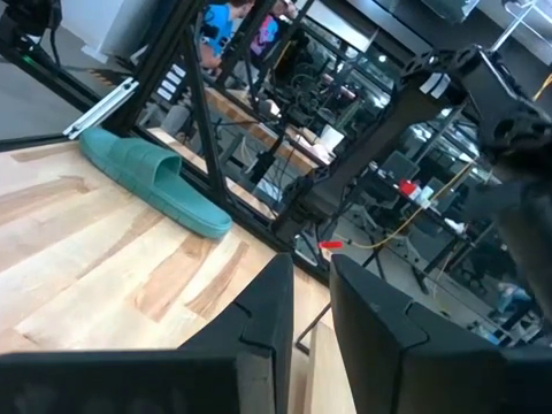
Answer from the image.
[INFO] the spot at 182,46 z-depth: 25 inches.
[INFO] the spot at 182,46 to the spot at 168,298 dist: 17 inches.
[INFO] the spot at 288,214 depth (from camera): 27 inches.
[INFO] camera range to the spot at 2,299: 12 inches.
